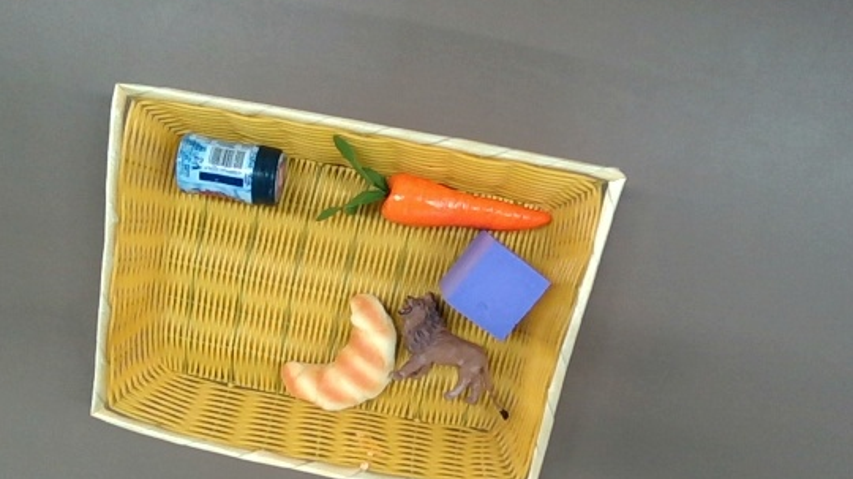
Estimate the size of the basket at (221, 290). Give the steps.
Physical size ≈ 38.0 cm
Edge pixels: (105, 256), (573, 341)
Apparent size = √((573 − 105)² + (341 − 256)²) = 476 px
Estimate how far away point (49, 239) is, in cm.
54.7
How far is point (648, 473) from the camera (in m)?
0.589
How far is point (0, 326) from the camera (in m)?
0.569
